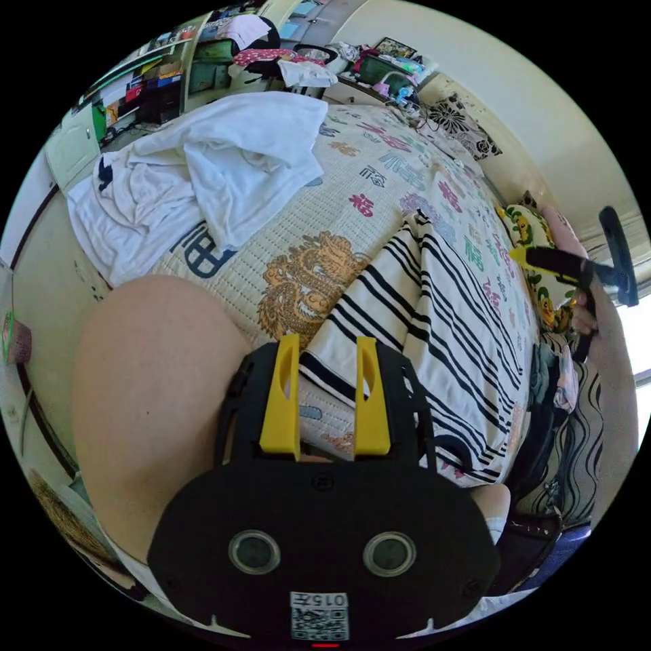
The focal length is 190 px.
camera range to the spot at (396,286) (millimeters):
306
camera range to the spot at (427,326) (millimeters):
285
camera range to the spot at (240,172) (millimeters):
211
